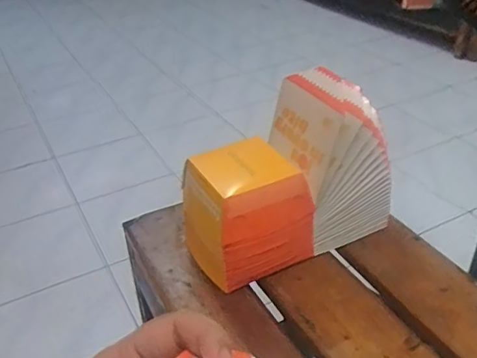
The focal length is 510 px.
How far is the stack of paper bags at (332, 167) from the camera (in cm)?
56.8
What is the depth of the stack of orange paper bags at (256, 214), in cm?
54.4
